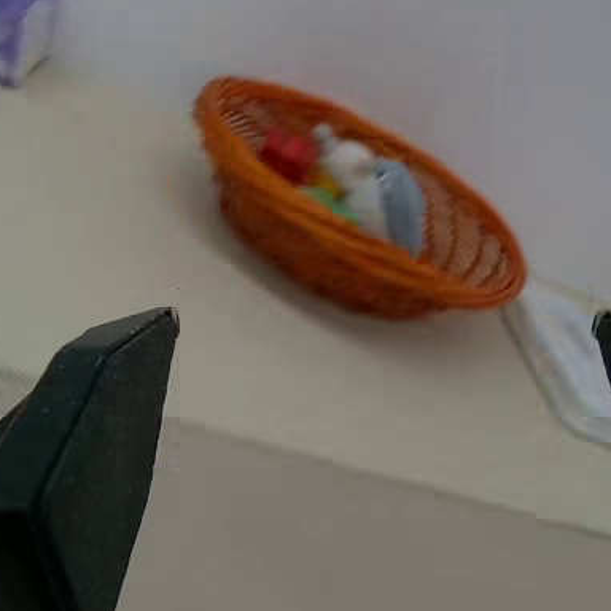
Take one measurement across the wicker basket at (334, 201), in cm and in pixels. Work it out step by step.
True size ≈ 24.6 cm
Edge pixels: (201, 131), (513, 297)
Size in the image = √((513 - 201)² + (297 - 131)²) = 353 px
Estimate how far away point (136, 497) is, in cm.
8.4
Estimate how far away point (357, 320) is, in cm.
44.2
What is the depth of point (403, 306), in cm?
43.4
